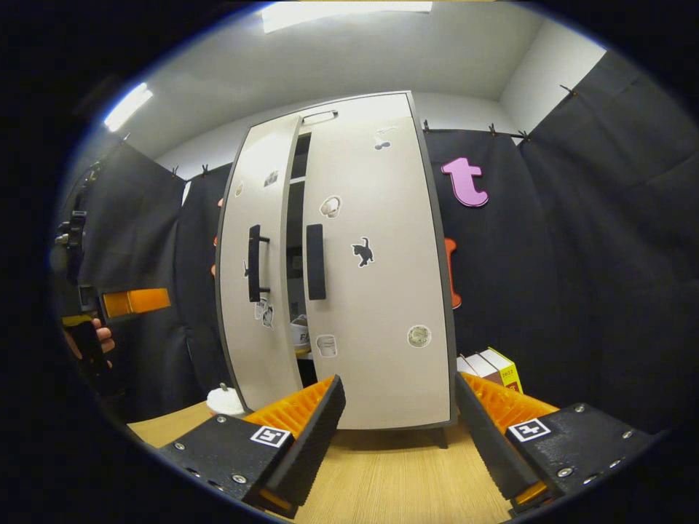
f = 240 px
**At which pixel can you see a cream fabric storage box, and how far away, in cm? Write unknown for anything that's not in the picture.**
unknown

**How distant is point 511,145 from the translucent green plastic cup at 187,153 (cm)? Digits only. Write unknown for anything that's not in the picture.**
unknown

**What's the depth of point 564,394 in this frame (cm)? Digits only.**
51.2

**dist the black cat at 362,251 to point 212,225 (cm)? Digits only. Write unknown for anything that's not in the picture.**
104.4

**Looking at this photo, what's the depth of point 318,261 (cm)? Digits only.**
44.4

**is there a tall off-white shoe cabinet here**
Yep.

